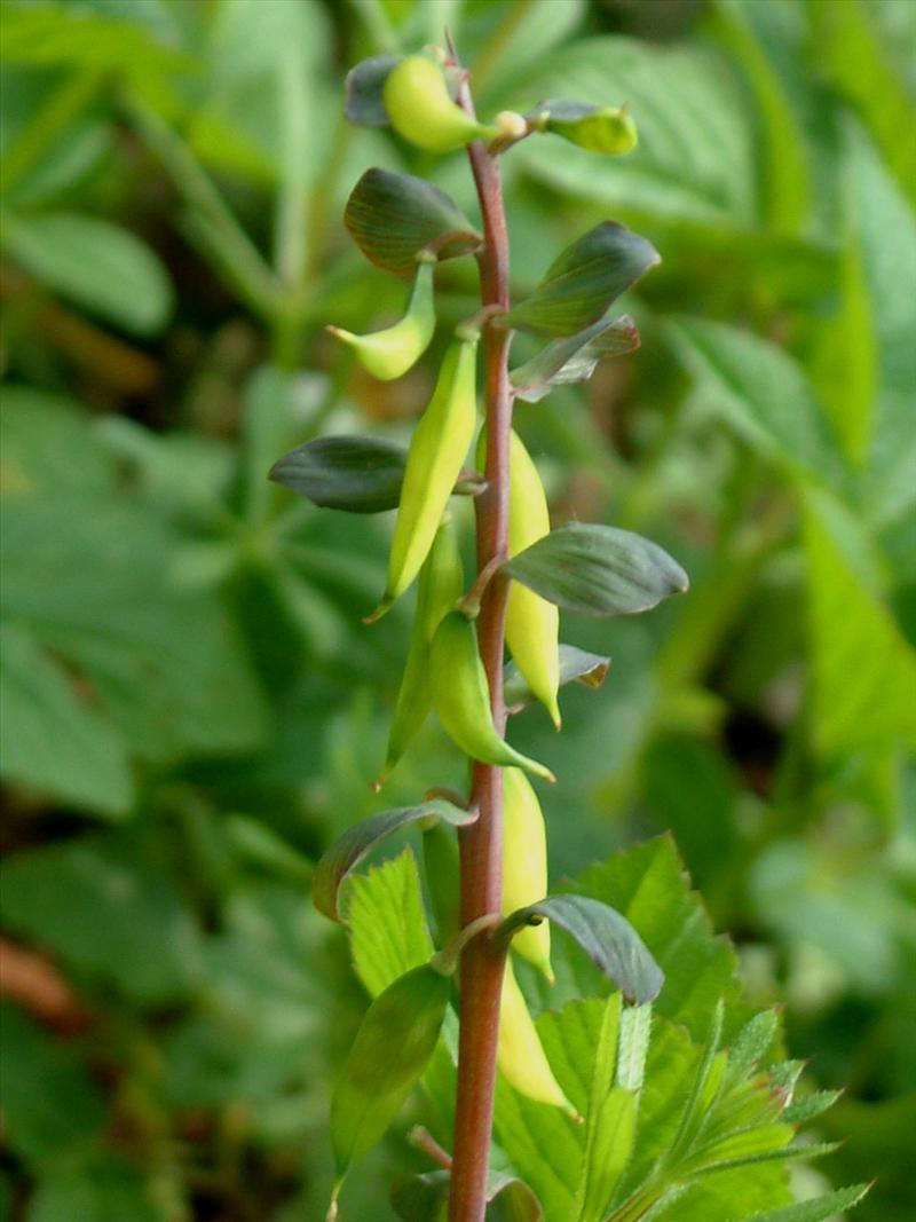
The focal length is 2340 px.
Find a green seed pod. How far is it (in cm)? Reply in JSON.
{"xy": [524, 601], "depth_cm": 17.1}
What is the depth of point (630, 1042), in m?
0.17
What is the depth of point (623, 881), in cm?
19.9
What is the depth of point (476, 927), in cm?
17.0
